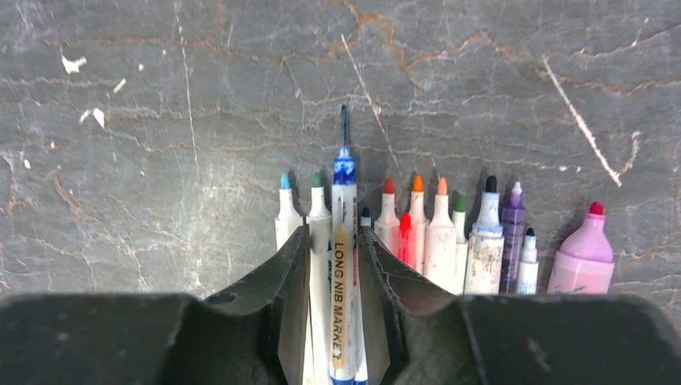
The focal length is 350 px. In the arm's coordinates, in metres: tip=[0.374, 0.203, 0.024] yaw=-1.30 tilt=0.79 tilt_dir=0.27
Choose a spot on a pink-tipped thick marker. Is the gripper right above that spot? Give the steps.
Pink-tipped thick marker: pixel (582, 257)
Where the gripper would land: (335, 231)
Gap right in the picture ≈ 0.108 m
Gap up in the picture ≈ -0.011 m
Picture right, in the arm's axes = (cos(yaw), sin(yaw)) = (cos(-1.30), sin(-1.30)) = (0.267, -0.964)
Picture up, in the arm's axes = (-sin(yaw), cos(yaw)) = (0.964, 0.267)
Move = gap right × picture right + gap up × picture up = 0.108 × (0.267, -0.964) + (-0.011) × (0.964, 0.267) = (0.018, -0.107) m
Target = tip + move = (0.374, 0.203) + (0.018, -0.107) = (0.392, 0.096) m
Length of the move = √(0.018² + (-0.107)²) = 0.109 m
Lined up (within 0.02 m)? 0.109 ≥ 0.02, so no
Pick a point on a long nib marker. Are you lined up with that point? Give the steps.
Long nib marker: pixel (343, 265)
Where the gripper would land: (335, 231)
Gap right in the picture ≈ 0.003 m
Gap up in the picture ≈ -0.015 m
Picture right, in the arm's axes = (cos(yaw), sin(yaw)) = (cos(-1.30), sin(-1.30)) = (0.267, -0.964)
Picture up, in the arm's axes = (-sin(yaw), cos(yaw)) = (0.964, 0.267)
Move = gap right × picture right + gap up × picture up = 0.003 × (0.267, -0.964) + (-0.015) × (0.964, 0.267) = (-0.014, -0.007) m
Target = tip + move = (0.374, 0.203) + (-0.014, -0.007) = (0.360, 0.196) m
Length of the move = √((-0.014)² + (-0.007)²) = 0.016 m
Lined up (within 0.02 m)? 0.016 < 0.02, so yes
